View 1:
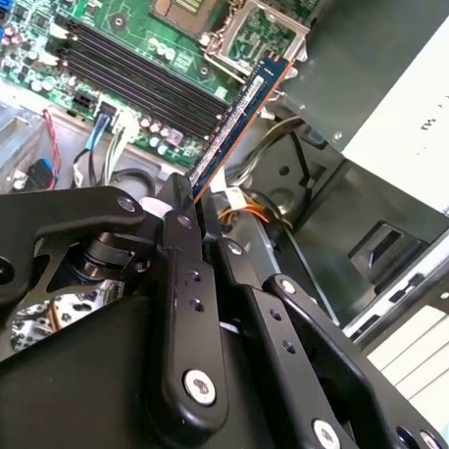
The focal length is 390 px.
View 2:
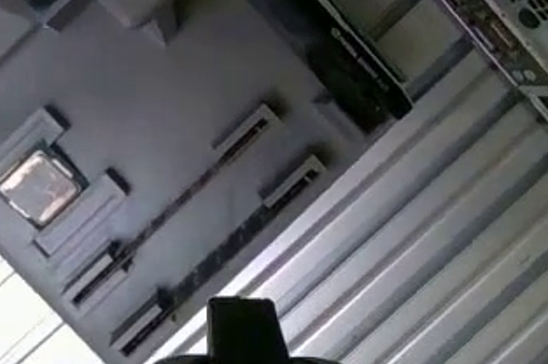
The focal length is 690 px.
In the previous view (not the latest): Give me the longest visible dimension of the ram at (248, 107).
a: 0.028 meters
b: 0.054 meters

b

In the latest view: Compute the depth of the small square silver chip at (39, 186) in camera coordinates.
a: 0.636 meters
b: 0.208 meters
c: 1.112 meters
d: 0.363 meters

d

